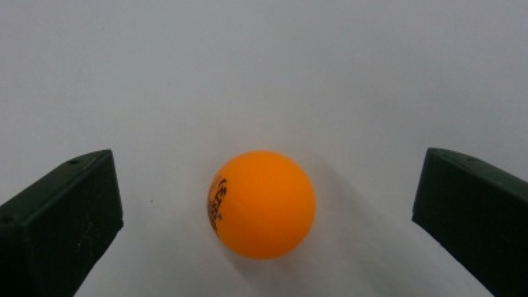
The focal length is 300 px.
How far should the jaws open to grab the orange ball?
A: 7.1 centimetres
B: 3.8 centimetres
B
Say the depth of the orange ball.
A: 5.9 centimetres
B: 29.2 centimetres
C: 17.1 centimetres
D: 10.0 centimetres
D
